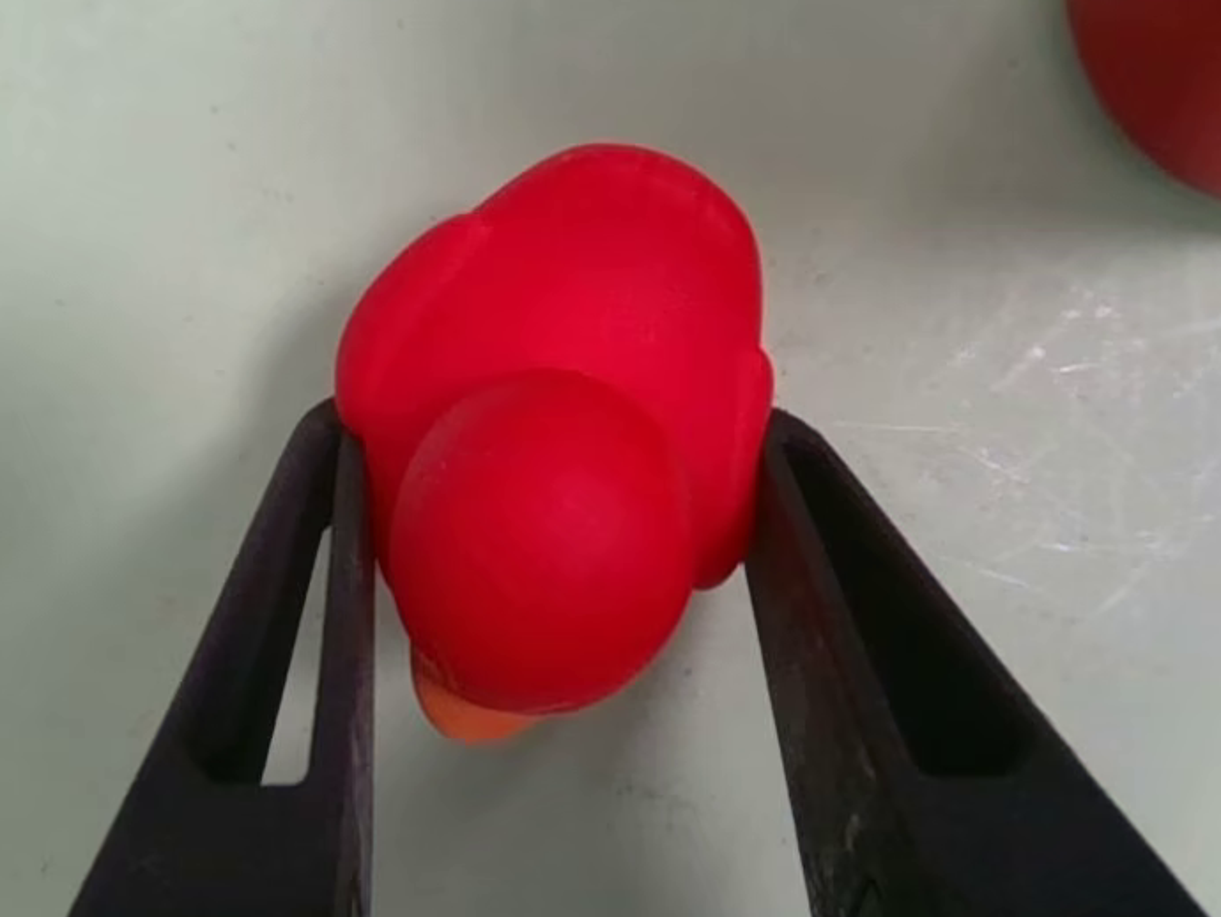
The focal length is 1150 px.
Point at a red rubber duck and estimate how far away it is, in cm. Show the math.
Position in the image: (556, 369)
Edges: (370, 486), (772, 381)
Apparent size = √((772 - 370)² + (486 - 381)²) = 415 px
Real size ≈ 4.5 cm
Distance from the camera = focal length · real size / apparent size = 1150 · 4.5 / 415 = 12.5 cm
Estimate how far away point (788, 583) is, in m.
0.12
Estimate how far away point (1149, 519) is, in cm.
13.4
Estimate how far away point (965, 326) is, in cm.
13.4
